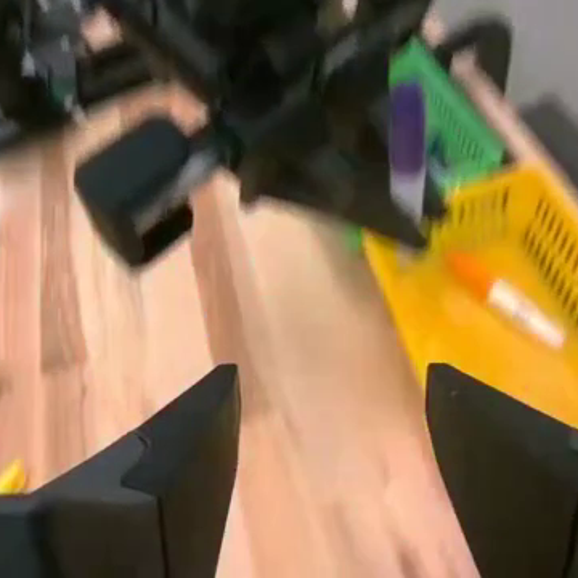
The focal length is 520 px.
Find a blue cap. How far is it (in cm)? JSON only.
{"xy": [407, 114], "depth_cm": 20.3}
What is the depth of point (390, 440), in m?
0.306
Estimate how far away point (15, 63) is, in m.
0.489
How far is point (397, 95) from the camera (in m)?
0.206
